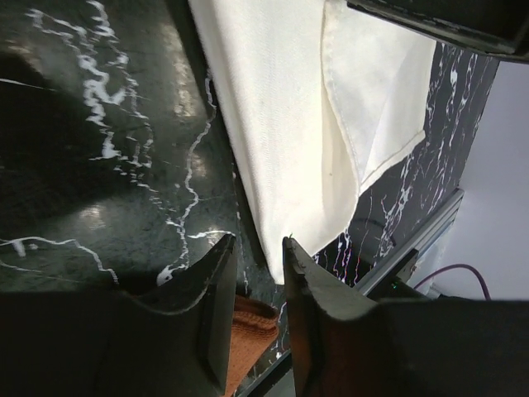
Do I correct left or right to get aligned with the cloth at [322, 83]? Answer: That's right.
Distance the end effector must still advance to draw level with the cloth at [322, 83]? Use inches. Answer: That'd be 4.7 in.
